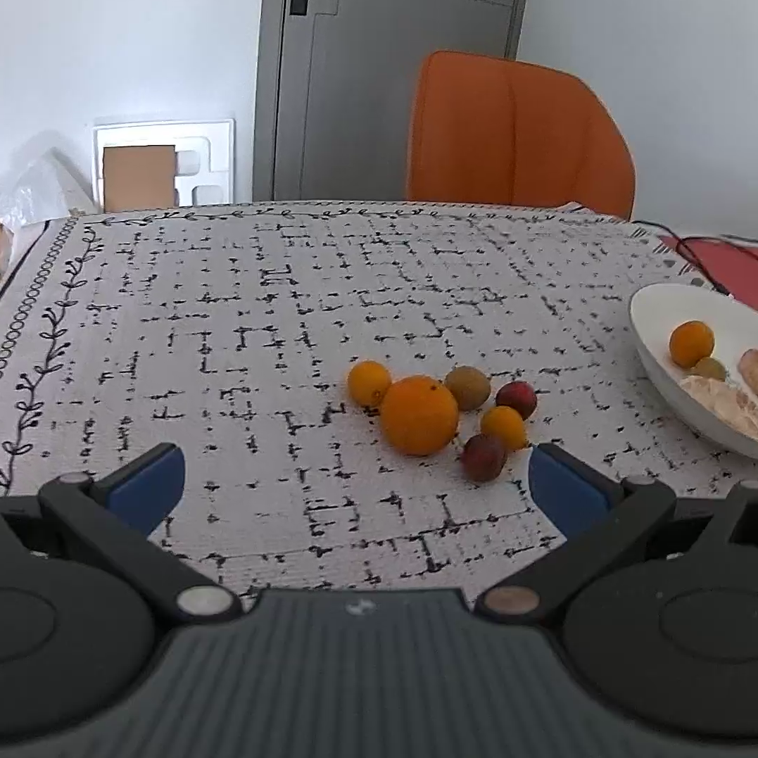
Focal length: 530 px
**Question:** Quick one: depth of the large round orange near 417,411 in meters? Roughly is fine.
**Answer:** 0.26 metres.

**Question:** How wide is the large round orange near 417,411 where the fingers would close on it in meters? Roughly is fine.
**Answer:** 0.04 metres.

